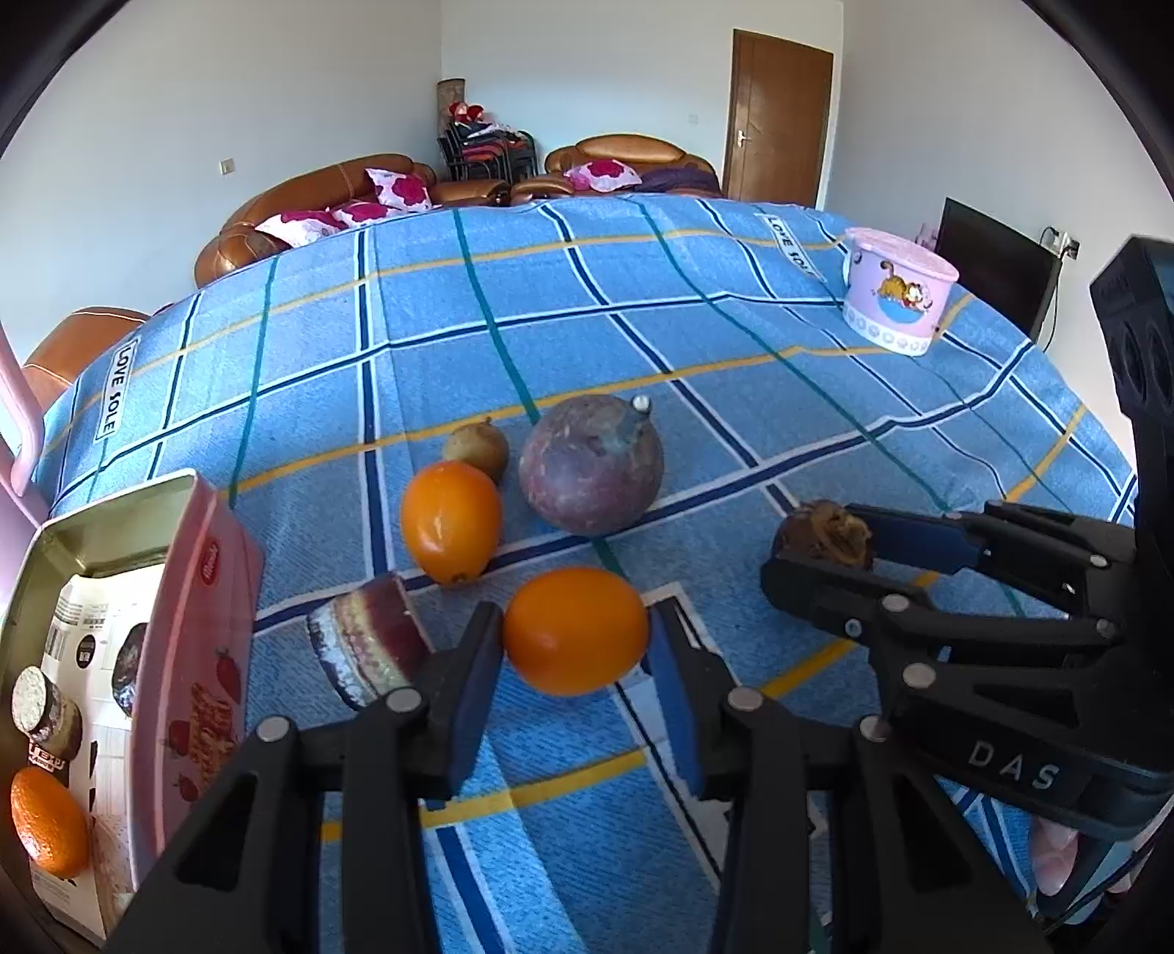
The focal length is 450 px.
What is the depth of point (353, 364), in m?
0.229
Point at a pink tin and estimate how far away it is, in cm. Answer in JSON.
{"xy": [899, 286], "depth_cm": 24.3}
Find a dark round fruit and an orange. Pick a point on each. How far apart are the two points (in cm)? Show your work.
Dark round fruit: at (593, 459), depth ≈ 13.3 cm
Orange: at (577, 624), depth ≈ 10.7 cm
Difference in the image plane ≈ 4.3 cm
Depth difference = 13.3 − 10.7 = 2.6 cm
Distance = √(difference in the image plane² + depth difference²) = √(4.3² + 2.6²) = 5.0 cm
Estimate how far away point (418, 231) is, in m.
0.287
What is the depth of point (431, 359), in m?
0.231
